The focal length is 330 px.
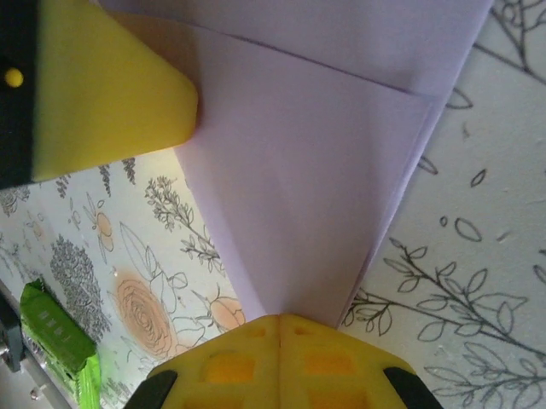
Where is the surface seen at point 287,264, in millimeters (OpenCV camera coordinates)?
(3, 16, 87)

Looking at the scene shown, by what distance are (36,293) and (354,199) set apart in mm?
219

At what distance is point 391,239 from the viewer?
6.9 cm

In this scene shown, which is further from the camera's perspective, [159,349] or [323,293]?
[159,349]

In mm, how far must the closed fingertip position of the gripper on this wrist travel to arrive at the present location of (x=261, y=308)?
9

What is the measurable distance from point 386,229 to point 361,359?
0.03m

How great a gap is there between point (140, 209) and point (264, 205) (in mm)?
58

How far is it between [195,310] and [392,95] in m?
0.10

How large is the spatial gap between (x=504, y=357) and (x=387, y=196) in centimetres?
3.7

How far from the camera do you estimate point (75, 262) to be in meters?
0.17

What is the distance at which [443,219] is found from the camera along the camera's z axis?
0.06 m

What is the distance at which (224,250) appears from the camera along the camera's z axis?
0.10 meters

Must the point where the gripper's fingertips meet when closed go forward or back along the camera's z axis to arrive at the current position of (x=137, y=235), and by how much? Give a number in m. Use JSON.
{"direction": "forward", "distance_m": 0.034}

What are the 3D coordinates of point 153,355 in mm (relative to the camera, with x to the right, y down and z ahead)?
(-55, 68, 149)

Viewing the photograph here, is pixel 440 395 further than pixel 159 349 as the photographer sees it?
No

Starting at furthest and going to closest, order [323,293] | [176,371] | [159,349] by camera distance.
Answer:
[159,349] → [323,293] → [176,371]

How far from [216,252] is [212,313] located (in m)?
0.02

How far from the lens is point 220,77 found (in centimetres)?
8.3

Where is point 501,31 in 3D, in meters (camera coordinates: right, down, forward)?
(0.034, -0.026, 0.050)

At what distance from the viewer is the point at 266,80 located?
76 millimetres

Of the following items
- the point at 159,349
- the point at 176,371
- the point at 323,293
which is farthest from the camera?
the point at 159,349

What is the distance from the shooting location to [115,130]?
6.7 centimetres

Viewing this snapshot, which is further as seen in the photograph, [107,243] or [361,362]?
[107,243]

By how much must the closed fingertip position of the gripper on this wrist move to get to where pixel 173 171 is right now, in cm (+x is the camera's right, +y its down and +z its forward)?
(-3.3, -4.6, 1.1)

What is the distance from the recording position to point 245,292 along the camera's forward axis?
0.328ft

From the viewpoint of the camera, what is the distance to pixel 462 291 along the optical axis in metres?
0.06

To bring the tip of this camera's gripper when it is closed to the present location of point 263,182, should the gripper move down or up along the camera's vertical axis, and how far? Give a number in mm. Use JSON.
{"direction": "up", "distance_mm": 41}
